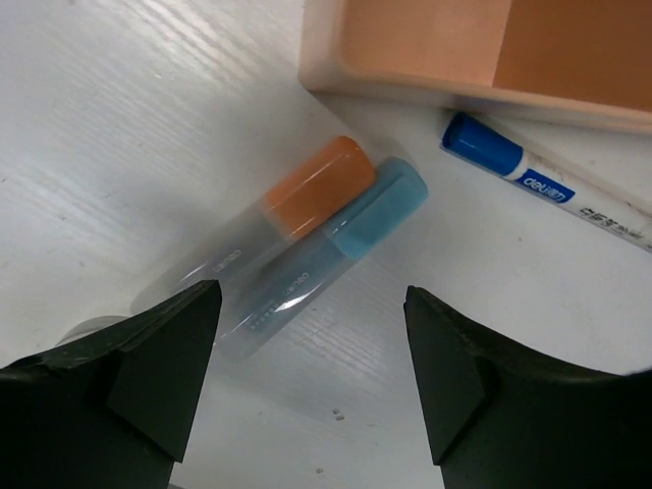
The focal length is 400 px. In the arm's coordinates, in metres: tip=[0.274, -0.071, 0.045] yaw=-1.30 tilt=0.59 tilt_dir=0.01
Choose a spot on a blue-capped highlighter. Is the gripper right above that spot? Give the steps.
Blue-capped highlighter: at (316, 262)
Where the gripper would land: (302, 270)
Offset right in the picture ≈ 0.005 m
Offset up in the picture ≈ 0.004 m
Picture right, in the arm's axes = (cos(yaw), sin(yaw)) = (cos(-1.30), sin(-1.30)) = (0.267, -0.964)
Picture up, in the arm's axes = (-sin(yaw), cos(yaw)) = (0.964, 0.267)
Move = offset right · picture right + offset up · picture up = 0.005 · (0.267, -0.964) + 0.004 · (0.964, 0.267) = (0.005, -0.004) m
Goal = tip + move = (0.274, -0.071) + (0.005, -0.004) = (0.279, -0.075) m
Length of the move = √(0.005² + (-0.004)²) = 0.006 m
Lined up (within 0.02 m)? 0.006 < 0.02, so yes
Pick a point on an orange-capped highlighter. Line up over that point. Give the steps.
Orange-capped highlighter: at (340, 172)
Where the gripper would land: (302, 270)
Offset right in the picture ≈ 0.015 m
Offset up in the picture ≈ 0.042 m
Picture right, in the arm's axes = (cos(yaw), sin(yaw)) = (cos(-1.30), sin(-1.30)) = (0.267, -0.964)
Picture up, in the arm's axes = (-sin(yaw), cos(yaw)) = (0.964, 0.267)
Move = offset right · picture right + offset up · picture up = 0.015 · (0.267, -0.964) + 0.042 · (0.964, 0.267) = (0.044, -0.003) m
Goal = tip + move = (0.274, -0.071) + (0.044, -0.003) = (0.318, -0.074) m
Length of the move = √(0.044² + (-0.003)²) = 0.044 m
Lined up before moving (within 0.02 m)? 0.044 ≥ 0.02, so no
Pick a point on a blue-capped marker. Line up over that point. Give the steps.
Blue-capped marker: at (470, 140)
Where the gripper would land: (302, 270)
Offset right in the picture ≈ 0.068 m
Offset up in the picture ≈ 0.055 m
Picture right, in the arm's axes = (cos(yaw), sin(yaw)) = (cos(-1.30), sin(-1.30)) = (0.267, -0.964)
Picture up, in the arm's axes = (-sin(yaw), cos(yaw)) = (0.964, 0.267)
Move = offset right · picture right + offset up · picture up = 0.068 · (0.267, -0.964) + 0.055 · (0.964, 0.267) = (0.071, -0.051) m
Goal = tip + move = (0.274, -0.071) + (0.071, -0.051) = (0.345, -0.122) m
Length of the move = √(0.071² + (-0.051)²) = 0.087 m
Lined up before moving (within 0.02 m)? 0.087 ≥ 0.02, so no
